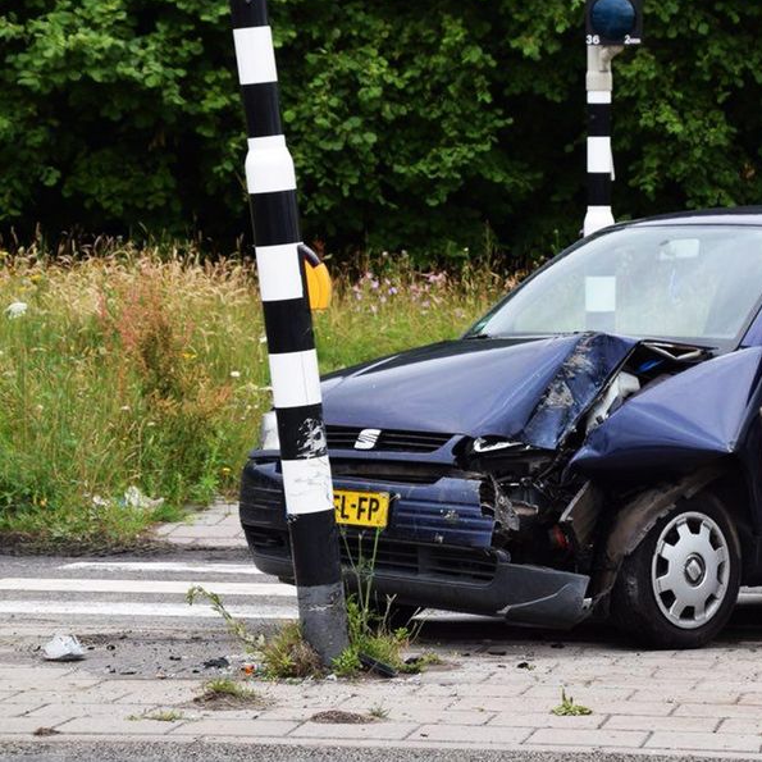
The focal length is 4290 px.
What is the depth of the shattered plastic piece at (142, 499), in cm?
2337.5
